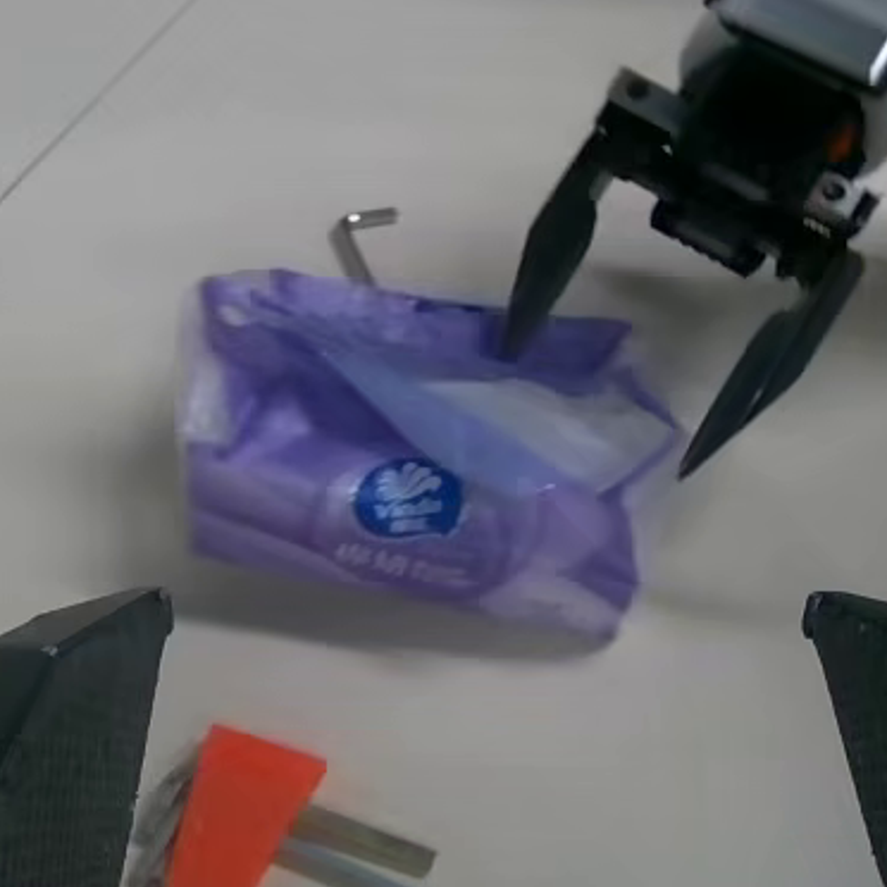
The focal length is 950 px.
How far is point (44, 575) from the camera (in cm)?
25.6
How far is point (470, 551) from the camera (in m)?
0.234
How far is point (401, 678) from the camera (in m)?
0.243
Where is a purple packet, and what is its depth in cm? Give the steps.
Location: (363, 442)
Opposite edges: (179, 412), (662, 487)
Size in the image = sqrt((662 - 179)^2 + (487 - 412)^2) = 489 px
Physical size ≈ 12.3 cm
Depth = focal length * physical size / size in the image = 950 * 12.3 / 489 = 23.9 cm
